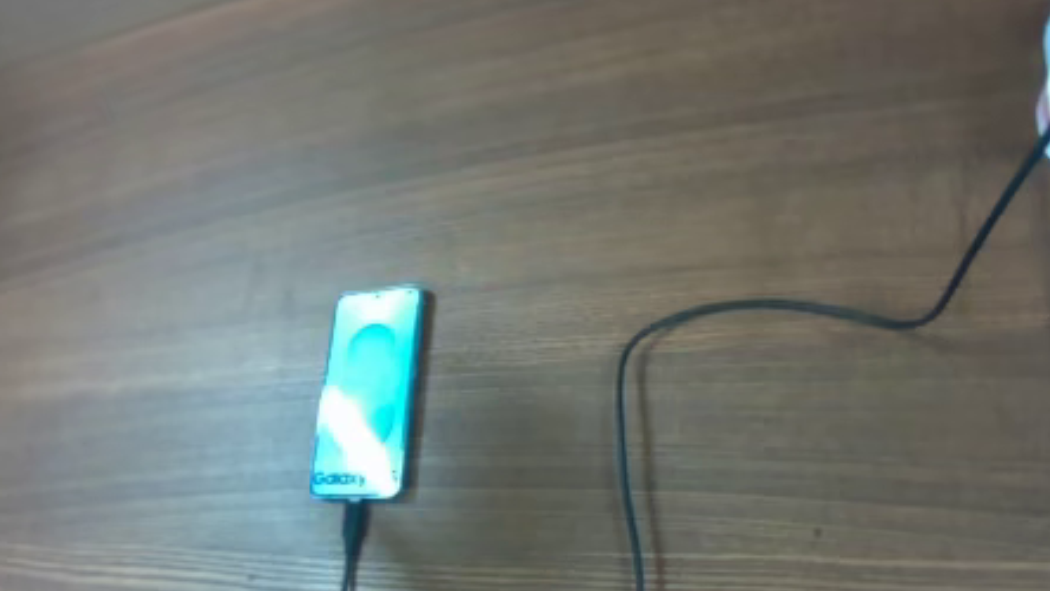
If you measured the phone with a tape, what would you get along its longest side? Tell me briefly. Answer: Around 0.143 m long.
What's the depth to the phone? Tell me briefly. Answer: Approximately 0.498 m.
